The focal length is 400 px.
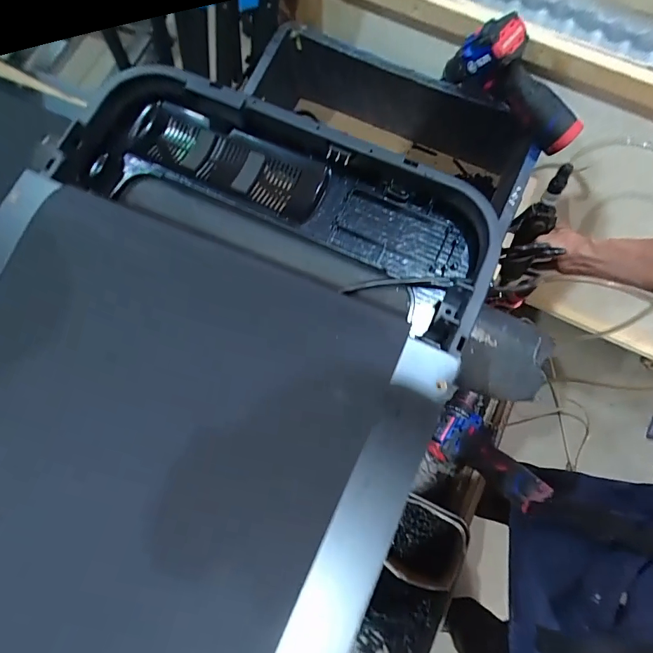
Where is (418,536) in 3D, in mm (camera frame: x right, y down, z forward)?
(141, 322, 615)

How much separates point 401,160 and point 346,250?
11.0cm

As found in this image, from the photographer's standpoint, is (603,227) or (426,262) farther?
(603,227)

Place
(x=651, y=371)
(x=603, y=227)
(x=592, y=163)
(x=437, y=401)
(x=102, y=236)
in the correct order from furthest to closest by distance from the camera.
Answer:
(x=651, y=371) > (x=603, y=227) > (x=592, y=163) > (x=102, y=236) > (x=437, y=401)

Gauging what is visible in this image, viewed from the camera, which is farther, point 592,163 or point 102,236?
point 592,163

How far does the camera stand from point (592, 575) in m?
0.427

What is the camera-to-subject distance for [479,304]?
0.400 meters

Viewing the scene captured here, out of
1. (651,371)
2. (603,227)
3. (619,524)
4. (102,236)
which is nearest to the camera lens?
(102,236)

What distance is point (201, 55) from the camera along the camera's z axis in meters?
0.800

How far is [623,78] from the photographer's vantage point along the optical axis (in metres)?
0.561

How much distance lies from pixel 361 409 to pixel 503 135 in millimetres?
559

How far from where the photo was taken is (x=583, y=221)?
2.777 feet

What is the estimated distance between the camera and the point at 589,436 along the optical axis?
122.5 centimetres

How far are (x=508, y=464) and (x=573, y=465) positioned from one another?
31.52 inches

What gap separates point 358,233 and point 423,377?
17.9 cm

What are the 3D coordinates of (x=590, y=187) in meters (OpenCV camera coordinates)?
(0.517, -0.273, 0.787)

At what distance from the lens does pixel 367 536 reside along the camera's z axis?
1.116 feet

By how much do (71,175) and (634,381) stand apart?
163.5cm

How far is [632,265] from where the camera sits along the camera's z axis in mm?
531

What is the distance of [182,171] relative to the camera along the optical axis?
0.470m

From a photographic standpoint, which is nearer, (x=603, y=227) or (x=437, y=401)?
(x=437, y=401)

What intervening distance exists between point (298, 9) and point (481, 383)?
0.699 metres

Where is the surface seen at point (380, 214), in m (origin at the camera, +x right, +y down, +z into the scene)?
(0.062, -0.129, 0.463)
